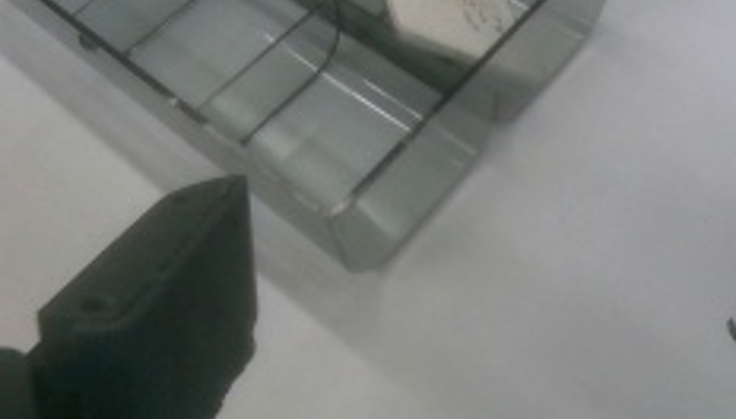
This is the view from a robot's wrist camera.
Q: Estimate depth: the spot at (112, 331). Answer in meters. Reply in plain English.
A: The spot at (112, 331) has a depth from the camera of 0.067 meters.
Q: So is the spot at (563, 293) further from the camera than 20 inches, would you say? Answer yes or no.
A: No
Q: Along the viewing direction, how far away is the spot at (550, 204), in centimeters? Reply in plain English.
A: The spot at (550, 204) sits 19.5 centimeters from the camera.
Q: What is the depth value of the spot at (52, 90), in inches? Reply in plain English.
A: Looking through the camera, the spot at (52, 90) is about 9.4 inches away.
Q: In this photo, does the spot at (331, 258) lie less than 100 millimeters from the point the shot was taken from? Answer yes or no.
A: No
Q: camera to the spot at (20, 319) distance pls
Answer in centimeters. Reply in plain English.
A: Relative to the camera, the spot at (20, 319) sits at a depth of 20.2 centimeters.
